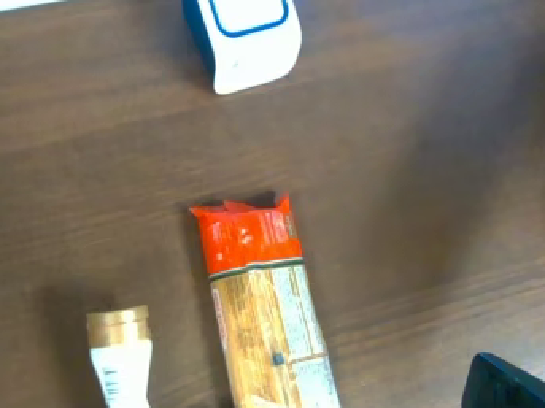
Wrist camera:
(1) How much distance lies between the point at (208, 13) and the point at (237, 375), point to point, in m? Leave out the unit.
Solution: 0.312
(2) Can you measure the point at (180, 177) to the point at (15, 289), in m? Leave out the unit.
Solution: 0.176
(3) Please report the distance between the lens and the point at (15, 289). Use m. Leave out the unit.
Solution: 0.415
(4) Report the depth value at the point at (255, 211). Use m. Leave out the unit.
Solution: 0.453
(5) Between the point at (237, 375) and the point at (382, 232), which is at greater depth?
Solution: point at (382, 232)
(6) Tell me the distance from the viewpoint to the point at (180, 177). Use m. Leave out the unit.
Solution: 0.481
